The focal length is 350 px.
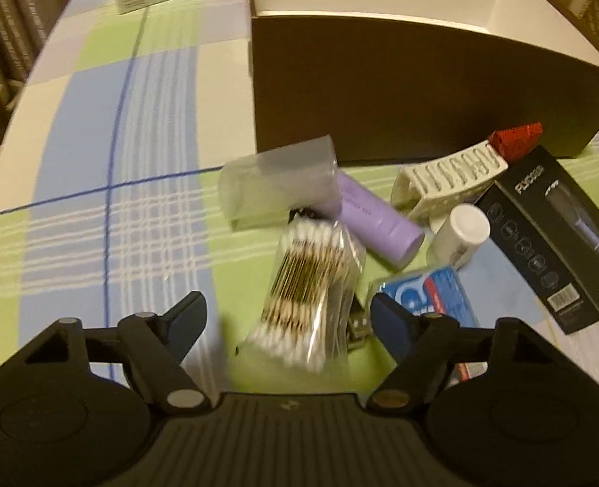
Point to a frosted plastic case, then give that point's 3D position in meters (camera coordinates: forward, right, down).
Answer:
(279, 184), at (0.192, -0.011, -0.033)

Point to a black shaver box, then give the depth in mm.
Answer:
(553, 238), 177 mm

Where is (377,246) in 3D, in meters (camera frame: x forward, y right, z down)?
(0.193, 0.043, 0.002)

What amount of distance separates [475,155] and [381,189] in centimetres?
6.8

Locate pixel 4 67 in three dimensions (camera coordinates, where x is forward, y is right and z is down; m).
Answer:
(0.861, -1.147, -0.650)

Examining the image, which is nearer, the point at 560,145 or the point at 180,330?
the point at 180,330

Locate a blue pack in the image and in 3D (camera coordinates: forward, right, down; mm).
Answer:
(431, 295), at (168, 67, 27)

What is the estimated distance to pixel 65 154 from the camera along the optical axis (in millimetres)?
226

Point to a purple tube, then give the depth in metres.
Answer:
(376,222), 0.192 metres

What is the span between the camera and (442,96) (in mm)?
185

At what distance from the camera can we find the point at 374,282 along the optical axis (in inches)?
7.10

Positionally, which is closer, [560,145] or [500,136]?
[500,136]

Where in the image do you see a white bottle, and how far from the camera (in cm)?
(461, 234), 17.1 cm

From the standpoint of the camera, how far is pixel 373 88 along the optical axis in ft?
0.582

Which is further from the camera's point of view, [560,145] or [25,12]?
[25,12]

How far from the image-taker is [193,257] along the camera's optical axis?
200 mm

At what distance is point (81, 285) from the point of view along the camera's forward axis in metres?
0.185

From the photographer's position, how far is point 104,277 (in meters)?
0.189

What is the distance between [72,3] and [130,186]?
402mm

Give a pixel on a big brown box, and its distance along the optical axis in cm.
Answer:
[420, 97], 18.6 cm

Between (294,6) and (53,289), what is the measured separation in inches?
13.96

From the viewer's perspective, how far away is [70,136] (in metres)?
0.234

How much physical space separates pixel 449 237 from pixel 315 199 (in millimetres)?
77
